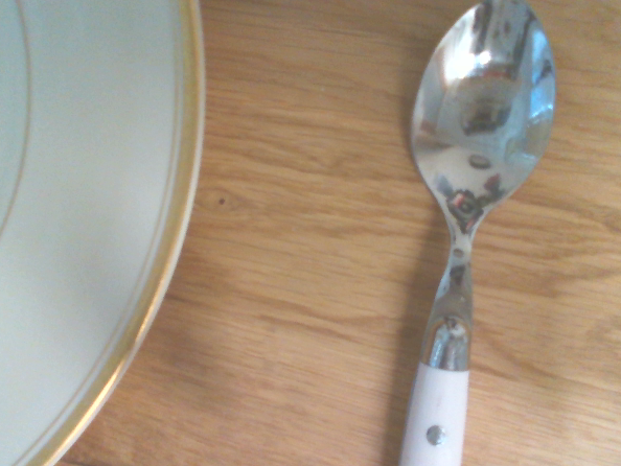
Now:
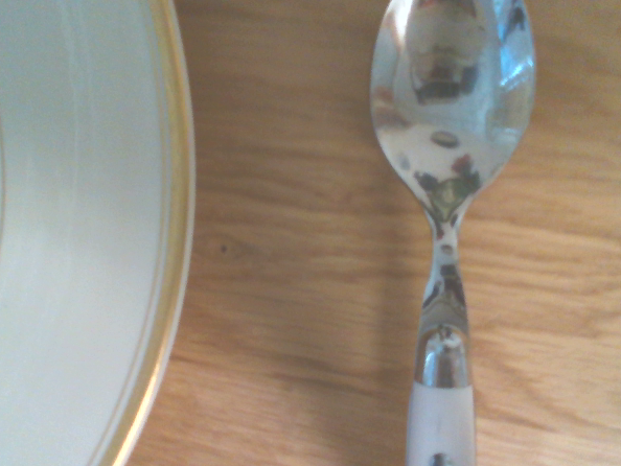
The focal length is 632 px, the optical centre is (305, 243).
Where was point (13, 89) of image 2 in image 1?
[39, 39]
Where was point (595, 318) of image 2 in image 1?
[554, 280]
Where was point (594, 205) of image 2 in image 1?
[559, 178]
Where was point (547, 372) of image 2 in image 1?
[507, 327]
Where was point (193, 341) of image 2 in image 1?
[188, 282]
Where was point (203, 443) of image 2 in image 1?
[193, 376]
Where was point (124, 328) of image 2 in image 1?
[130, 260]
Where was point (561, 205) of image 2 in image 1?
[530, 176]
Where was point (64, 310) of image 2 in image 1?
[76, 242]
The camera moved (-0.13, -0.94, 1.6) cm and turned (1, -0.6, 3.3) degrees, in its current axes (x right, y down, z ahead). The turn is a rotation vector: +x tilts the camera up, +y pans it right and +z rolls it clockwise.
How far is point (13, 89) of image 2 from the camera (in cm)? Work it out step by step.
Same point in image 1: (39, 39)
Lens distortion: small
Without the rotation = (39, 39) rotated by (-1, 0.6, -3.3) degrees = (37, 67)
Shift in x = 37 - 13 = 24 px
Pixels from centre = 37 - 305 = -268 px
Depth = (focal length * move right - pixels from centre * move ahead) / shift = (632 * (-0.13) - (-268) * 1.6) / 24 = (-82.16 - (-428.8)) / 24 = 346.64 / 24 = 14.4 cm
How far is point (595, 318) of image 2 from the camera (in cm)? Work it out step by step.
Same point in image 1: (554, 280)
Lens distortion: small
Without the rotation = (554, 280) rotated by (-1, 0.6, -3.3) degrees = (564, 277)
Shift in y = 277 - 318 = -41 px
Pixels from centre = 277 - 243 = 34 px
Depth = (focal length * move down - pixels from centre * move ahead) / shift = (632 * (-0.94) - 34 * 1.6) / (-41) = (-594.08 - 54.4) / (-41) = -648.48 / (-41) = 15.8 cm
